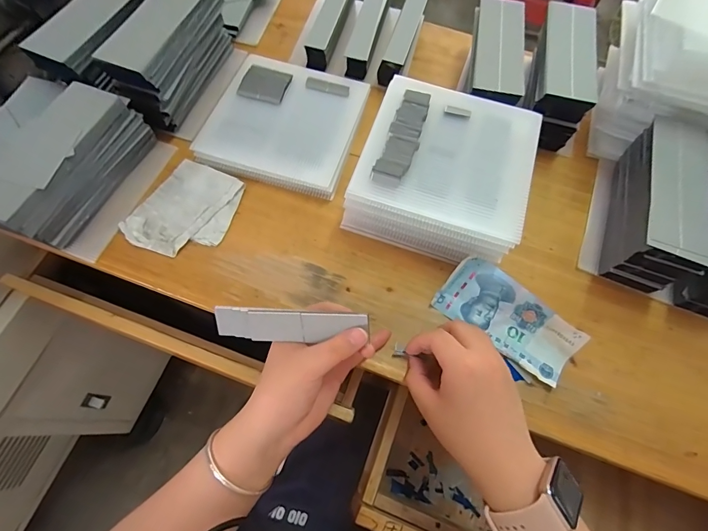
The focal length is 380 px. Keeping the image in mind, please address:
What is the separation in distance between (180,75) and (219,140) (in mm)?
87

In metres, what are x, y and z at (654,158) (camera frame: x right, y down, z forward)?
(0.290, -0.103, 0.365)

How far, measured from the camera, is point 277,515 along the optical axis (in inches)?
16.93

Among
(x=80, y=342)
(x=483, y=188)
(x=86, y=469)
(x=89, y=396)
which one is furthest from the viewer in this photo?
(x=86, y=469)

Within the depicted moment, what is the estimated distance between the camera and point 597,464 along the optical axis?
47.2 centimetres

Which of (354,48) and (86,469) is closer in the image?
(354,48)

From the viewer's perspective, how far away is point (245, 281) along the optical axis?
0.38 metres

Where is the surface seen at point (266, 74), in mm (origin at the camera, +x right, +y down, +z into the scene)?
(-105, -230, 456)

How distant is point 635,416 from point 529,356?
4.16 inches

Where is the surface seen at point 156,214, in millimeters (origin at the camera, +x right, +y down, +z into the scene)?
(-207, -54, 398)

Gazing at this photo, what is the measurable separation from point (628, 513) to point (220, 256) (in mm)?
564

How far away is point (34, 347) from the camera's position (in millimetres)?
554

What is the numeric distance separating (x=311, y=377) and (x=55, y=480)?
100.2 centimetres

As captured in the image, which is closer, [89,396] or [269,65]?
[269,65]

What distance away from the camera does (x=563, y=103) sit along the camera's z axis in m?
0.40

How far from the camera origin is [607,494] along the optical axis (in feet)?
1.52

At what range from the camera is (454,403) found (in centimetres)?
28.6

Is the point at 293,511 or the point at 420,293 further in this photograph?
the point at 293,511

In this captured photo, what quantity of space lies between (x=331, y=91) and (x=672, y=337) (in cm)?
45.1

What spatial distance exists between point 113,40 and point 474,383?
18.68 inches

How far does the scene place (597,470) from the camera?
471mm

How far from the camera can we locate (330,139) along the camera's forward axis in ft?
1.40

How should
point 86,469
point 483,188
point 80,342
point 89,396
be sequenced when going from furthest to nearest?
point 86,469
point 89,396
point 80,342
point 483,188
